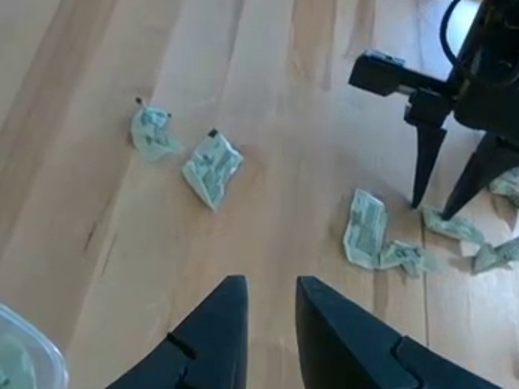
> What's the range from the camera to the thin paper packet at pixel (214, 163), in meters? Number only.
0.314
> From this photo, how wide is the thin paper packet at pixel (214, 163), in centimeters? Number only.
2.8
